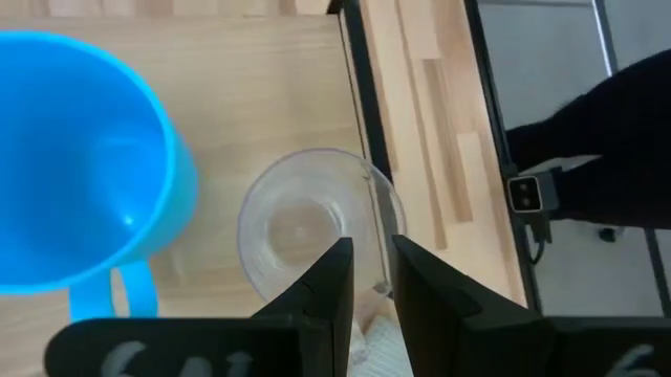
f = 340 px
From this vantage point, how far off is the spot at x=433, y=316?
Answer: 69 mm
the depth at the spot at x=221, y=298?
Answer: 207 mm
Could you tell me how far apart the spot at x=433, y=316 and the spot at x=521, y=30 really are?
Answer: 1803 mm
I'm trying to figure out if the spot at x=177, y=184 or the spot at x=315, y=34 is closer to the camera. Which?
Answer: the spot at x=177, y=184
Which is the more faraway one, the spot at x=521, y=30 or the spot at x=50, y=168?
Answer: the spot at x=521, y=30
How far does the camera sit from the spot at x=576, y=41?
Answer: 1588 mm
Distance from the spot at x=315, y=34 to the spot at x=177, y=184?
Answer: 174 mm
